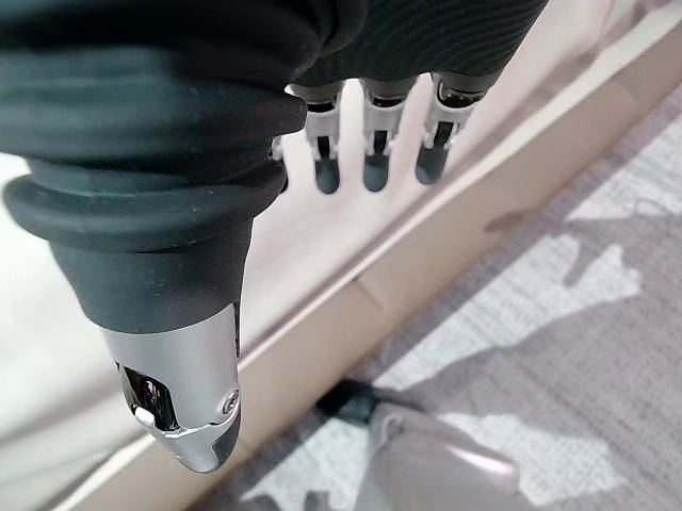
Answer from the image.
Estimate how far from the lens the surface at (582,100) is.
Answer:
The depth of the surface at (582,100) is 435 mm.
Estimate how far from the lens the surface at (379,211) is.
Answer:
The depth of the surface at (379,211) is 347 mm.
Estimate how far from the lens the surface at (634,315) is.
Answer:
The depth of the surface at (634,315) is 593 mm.
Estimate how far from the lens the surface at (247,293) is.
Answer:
The depth of the surface at (247,293) is 306 mm.
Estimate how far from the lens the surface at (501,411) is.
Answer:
The depth of the surface at (501,411) is 567 mm.
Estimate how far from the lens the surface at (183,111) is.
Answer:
The depth of the surface at (183,111) is 42 mm.
